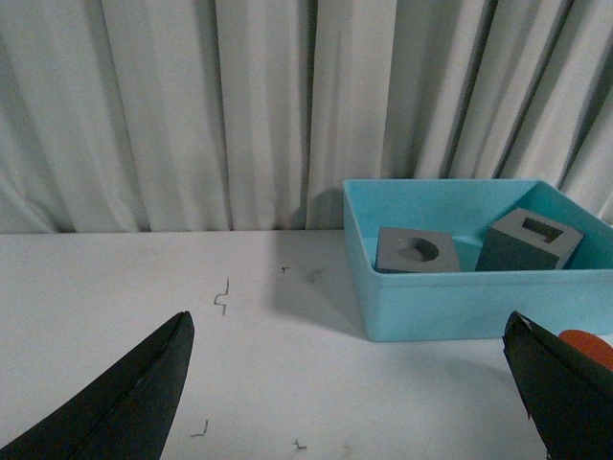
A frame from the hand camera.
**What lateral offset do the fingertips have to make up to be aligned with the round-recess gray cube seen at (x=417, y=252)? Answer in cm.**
12.6cm right, more or less.

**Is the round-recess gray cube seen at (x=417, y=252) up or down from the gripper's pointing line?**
In the tool frame, the vertical direction toward the round-recess gray cube seen at (x=417, y=252) is down.

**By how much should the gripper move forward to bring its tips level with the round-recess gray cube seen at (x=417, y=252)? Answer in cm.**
The round-recess gray cube seen at (x=417, y=252) is 31.5cm ahead.

